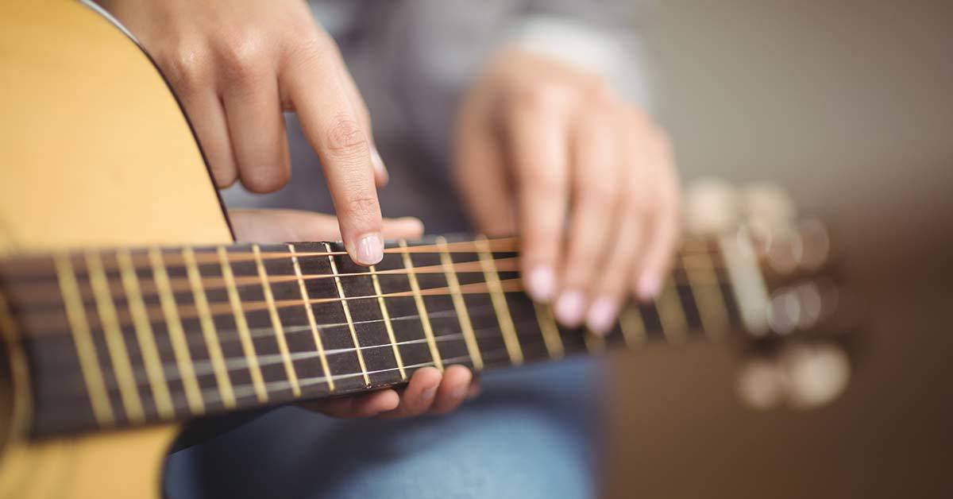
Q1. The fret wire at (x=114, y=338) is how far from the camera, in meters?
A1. Close to 0.257 meters.

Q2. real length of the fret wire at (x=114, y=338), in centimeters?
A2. around 5.4 centimeters

